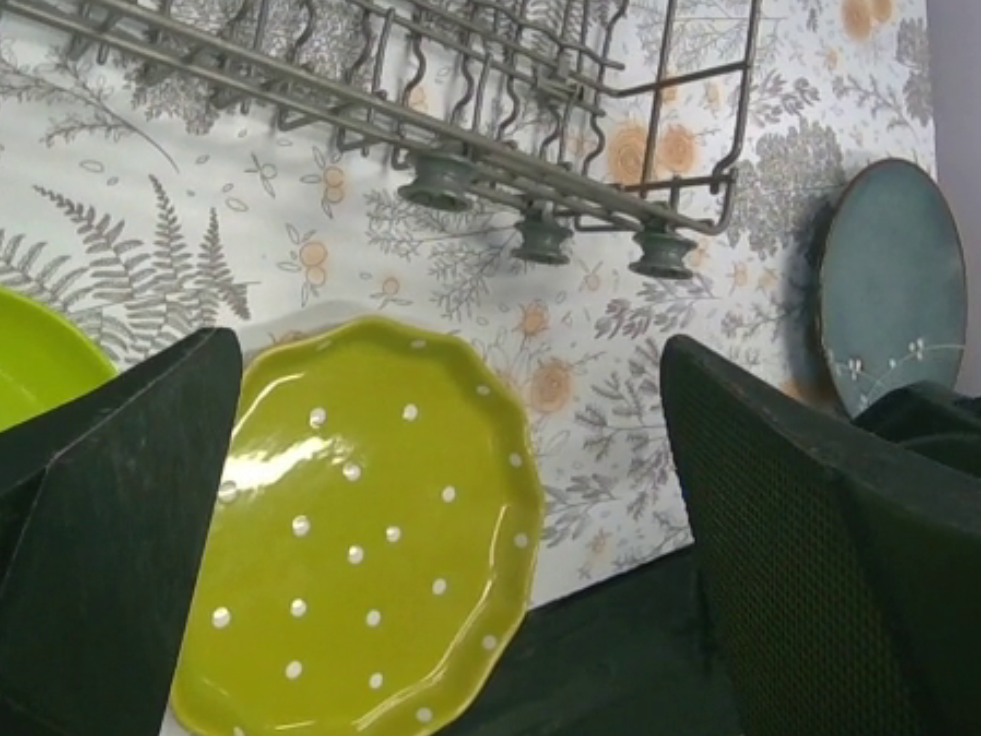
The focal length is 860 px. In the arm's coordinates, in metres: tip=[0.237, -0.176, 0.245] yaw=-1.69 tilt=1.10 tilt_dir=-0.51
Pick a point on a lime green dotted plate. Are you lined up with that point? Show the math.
Lime green dotted plate: pixel (363, 588)
Where the gripper would land if lowered straight down: (91, 334)
Offset right in the picture ≈ 0.119 m
Offset up in the picture ≈ -0.114 m
Picture right, in the arm's axes = (cos(yaw), sin(yaw)) = (cos(-1.69), sin(-1.69)) = (-0.119, -0.993)
Picture up, in the arm's axes = (-sin(yaw), cos(yaw)) = (0.993, -0.119)
Move = offset right · picture right + offset up · picture up = 0.119 · (-0.119, -0.993) + (-0.114) · (0.993, -0.119) = (-0.127, -0.105) m
Goal = tip + move = (0.237, -0.176) + (-0.127, -0.105) = (0.110, -0.281) m
Distance to move = √((-0.127)² + (-0.105)²) = 0.165 m
Lined up (within 0.02 m)? 0.165 ≥ 0.02, so no
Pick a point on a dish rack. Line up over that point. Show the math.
Dish rack: pixel (446, 27)
Where the gripper would land if lowered straight down: (91, 334)
Offset right in the picture ≈ 0.159 m
Offset up in the picture ≈ 0.152 m
Picture right, in the arm's axes = (cos(yaw), sin(yaw)) = (cos(-1.69), sin(-1.69)) = (-0.119, -0.993)
Picture up, in the arm's axes = (-sin(yaw), cos(yaw)) = (0.993, -0.119)
Move = offset right · picture right + offset up · picture up = 0.159 · (-0.119, -0.993) + 0.152 · (0.993, -0.119) = (0.132, -0.176) m
Goal = tip + move = (0.237, -0.176) + (0.132, -0.176) = (0.369, -0.352) m
Distance to move = √(0.132² + (-0.176)²) = 0.220 m
Lined up already (within 0.02 m)? 0.220 ≥ 0.02, so no
